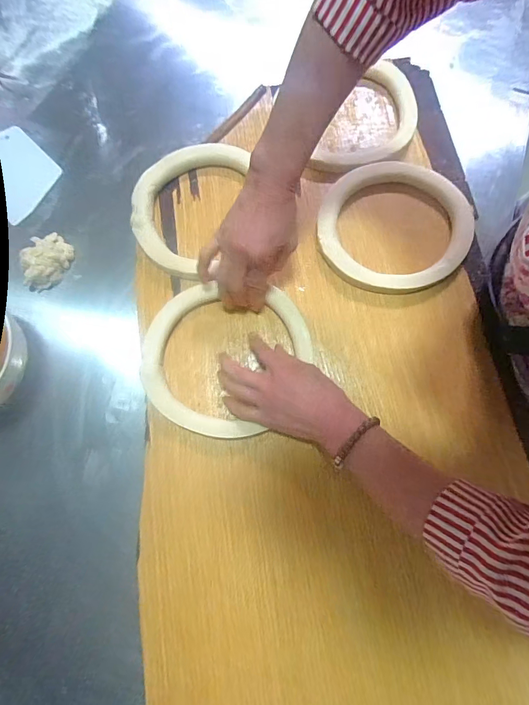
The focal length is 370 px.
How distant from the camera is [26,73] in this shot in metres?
0.557

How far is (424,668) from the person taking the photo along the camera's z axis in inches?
14.52

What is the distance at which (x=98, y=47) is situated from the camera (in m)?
0.578

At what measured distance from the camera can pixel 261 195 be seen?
0.373 meters

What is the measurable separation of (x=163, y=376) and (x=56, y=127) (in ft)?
1.366

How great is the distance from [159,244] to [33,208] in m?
0.196

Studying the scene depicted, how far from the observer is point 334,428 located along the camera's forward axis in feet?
1.165

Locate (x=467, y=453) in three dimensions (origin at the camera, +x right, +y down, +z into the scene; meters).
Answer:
(0.227, 0.114, 0.411)

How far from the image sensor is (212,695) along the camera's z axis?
35.5 cm

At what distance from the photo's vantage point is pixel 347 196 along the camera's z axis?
1.617 feet

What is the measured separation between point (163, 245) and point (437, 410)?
38.5cm

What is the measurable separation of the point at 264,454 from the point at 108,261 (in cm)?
32.8

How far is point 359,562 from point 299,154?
426 mm

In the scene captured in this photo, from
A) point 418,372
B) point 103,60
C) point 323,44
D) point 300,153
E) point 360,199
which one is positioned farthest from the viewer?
point 103,60

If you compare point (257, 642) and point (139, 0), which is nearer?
point (257, 642)

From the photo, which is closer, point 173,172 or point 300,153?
point 300,153

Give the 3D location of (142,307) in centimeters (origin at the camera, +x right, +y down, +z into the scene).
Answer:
(-15.9, -5.9, 47.8)

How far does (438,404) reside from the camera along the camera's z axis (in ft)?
1.390

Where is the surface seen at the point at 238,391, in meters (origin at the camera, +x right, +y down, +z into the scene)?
(-0.028, 0.043, 0.403)

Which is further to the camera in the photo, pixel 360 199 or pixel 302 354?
pixel 360 199

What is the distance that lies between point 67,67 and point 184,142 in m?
0.229

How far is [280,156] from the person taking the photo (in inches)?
13.95

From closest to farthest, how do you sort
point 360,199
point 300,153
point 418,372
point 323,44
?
point 323,44 → point 300,153 → point 418,372 → point 360,199
